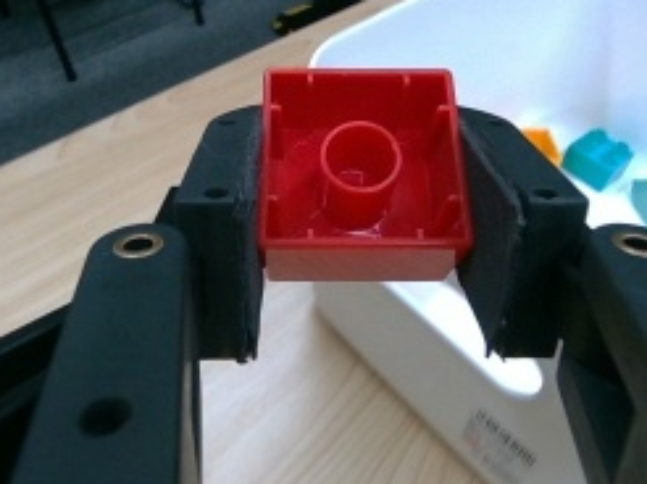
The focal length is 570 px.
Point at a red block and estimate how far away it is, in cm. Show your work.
Position in the image: (364, 219)
Edges: (366, 69), (366, 280)
Span in the image = 280 - 69 = 211 px
Physical span ≈ 4.0 cm
Depth = focal length · physical span / span in the image = 570 · 4.0 / 211 = 10.8 cm
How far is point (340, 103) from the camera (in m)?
0.115
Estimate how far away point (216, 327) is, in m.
0.084
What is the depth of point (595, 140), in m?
0.374
